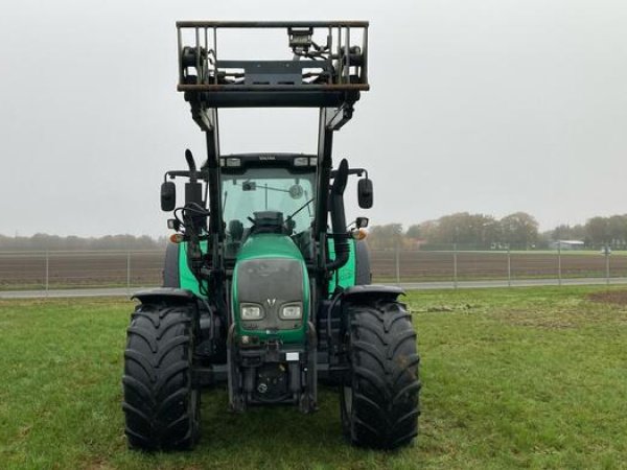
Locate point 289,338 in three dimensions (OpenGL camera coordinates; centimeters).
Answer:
(-17, -76, -422)

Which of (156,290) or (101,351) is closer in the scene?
(156,290)

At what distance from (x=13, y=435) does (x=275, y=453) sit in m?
2.39

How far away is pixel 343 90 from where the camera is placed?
4069 mm

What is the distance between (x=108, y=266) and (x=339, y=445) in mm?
28787

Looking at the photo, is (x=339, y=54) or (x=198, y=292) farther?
(x=198, y=292)

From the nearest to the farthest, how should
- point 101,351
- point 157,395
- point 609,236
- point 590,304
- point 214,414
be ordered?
1. point 157,395
2. point 214,414
3. point 101,351
4. point 590,304
5. point 609,236

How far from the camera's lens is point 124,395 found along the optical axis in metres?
4.13

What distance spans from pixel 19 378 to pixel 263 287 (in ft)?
15.0

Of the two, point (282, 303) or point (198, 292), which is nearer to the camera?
point (282, 303)

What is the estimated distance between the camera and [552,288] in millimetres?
22776

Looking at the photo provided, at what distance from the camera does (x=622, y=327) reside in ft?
37.5

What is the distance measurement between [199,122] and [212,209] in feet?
2.90

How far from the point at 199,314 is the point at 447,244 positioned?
76.6 feet

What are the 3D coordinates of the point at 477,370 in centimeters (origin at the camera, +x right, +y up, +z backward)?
(211, -175, -760)

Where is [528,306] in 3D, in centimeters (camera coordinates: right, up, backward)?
(560, -187, -1546)

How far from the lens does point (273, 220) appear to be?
530 cm

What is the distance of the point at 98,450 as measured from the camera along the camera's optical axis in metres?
4.56

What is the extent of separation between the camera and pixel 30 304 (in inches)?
653

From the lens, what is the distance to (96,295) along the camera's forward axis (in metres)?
19.8

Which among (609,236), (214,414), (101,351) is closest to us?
(214,414)

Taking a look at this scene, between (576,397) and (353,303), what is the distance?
10.6 ft

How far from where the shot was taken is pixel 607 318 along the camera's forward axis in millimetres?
12907
